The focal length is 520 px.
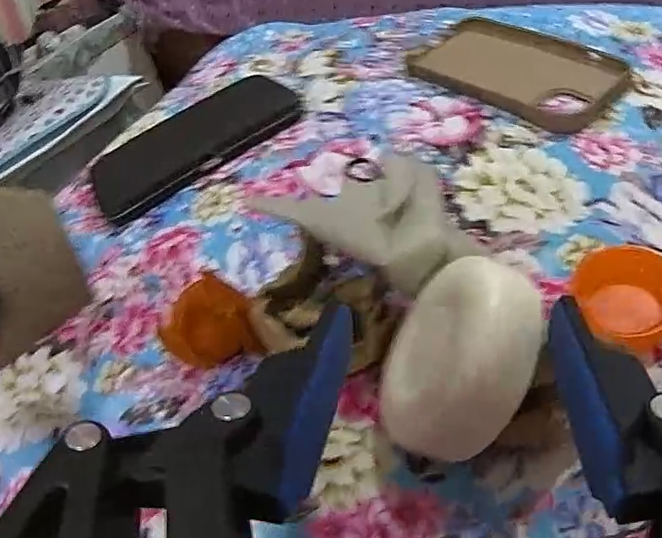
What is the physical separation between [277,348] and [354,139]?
0.532 feet

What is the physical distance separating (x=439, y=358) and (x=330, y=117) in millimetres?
224

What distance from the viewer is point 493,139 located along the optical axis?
0.253m

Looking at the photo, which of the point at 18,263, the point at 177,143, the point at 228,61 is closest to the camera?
the point at 18,263

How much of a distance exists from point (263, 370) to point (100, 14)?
4.959 ft

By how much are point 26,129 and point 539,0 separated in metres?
0.857

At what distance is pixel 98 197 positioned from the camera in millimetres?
313

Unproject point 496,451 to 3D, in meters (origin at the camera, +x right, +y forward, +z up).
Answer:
(0.046, 0.143, -0.056)

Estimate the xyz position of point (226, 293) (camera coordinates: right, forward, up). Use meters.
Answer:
(-0.040, 0.197, -0.010)

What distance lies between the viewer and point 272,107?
0.328 metres

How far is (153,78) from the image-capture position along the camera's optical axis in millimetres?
1393

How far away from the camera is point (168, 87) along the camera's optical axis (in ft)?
4.636

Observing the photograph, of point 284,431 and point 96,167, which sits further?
point 96,167

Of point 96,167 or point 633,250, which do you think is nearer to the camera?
point 633,250

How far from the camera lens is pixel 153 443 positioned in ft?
0.268

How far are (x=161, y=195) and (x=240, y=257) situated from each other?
0.298 ft

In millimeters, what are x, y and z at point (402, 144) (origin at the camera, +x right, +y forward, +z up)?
(38, 272, 67)

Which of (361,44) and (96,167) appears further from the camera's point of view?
(361,44)

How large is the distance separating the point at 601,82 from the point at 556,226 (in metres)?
0.122

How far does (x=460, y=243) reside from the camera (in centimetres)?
16.5

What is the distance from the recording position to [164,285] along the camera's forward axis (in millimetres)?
246

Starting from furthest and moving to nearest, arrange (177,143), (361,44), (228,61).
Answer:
(228,61) > (361,44) > (177,143)

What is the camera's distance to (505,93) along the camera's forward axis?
278 mm
